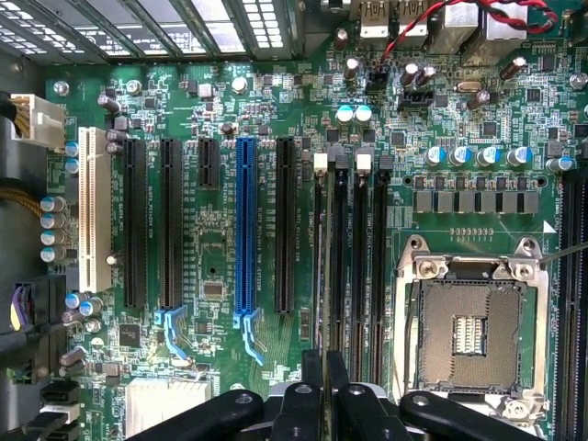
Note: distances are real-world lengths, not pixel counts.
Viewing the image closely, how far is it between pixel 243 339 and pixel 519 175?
0.551ft

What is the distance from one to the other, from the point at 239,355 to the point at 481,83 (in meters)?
0.191

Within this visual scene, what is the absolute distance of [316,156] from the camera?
0.172 m

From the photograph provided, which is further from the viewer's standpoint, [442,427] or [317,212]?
[317,212]

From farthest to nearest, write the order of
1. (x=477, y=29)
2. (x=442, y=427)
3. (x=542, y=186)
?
(x=542, y=186) > (x=477, y=29) > (x=442, y=427)

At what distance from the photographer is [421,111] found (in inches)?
7.31

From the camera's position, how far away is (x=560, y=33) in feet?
0.584

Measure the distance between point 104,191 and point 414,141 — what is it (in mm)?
166

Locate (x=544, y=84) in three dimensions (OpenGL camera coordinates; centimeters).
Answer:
(12.7, 7.1, -18.0)

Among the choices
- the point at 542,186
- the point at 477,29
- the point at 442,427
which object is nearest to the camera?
the point at 442,427

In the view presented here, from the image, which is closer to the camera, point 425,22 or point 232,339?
point 425,22

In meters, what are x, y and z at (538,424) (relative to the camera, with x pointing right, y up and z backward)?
(0.125, -0.102, -0.182)

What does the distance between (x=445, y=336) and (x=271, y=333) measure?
91 millimetres

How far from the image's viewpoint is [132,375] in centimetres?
20.2

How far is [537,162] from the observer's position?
18.1 centimetres

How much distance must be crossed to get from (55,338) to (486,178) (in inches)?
9.60

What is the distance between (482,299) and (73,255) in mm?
222

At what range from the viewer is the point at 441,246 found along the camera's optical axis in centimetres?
18.7

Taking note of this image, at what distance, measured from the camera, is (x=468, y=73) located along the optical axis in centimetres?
18.3

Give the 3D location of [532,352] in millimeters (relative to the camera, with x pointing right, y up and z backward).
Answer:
(123, -66, -184)

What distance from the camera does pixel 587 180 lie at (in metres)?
0.167

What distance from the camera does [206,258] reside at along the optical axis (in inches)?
7.76

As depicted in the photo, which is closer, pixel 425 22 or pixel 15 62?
pixel 425 22
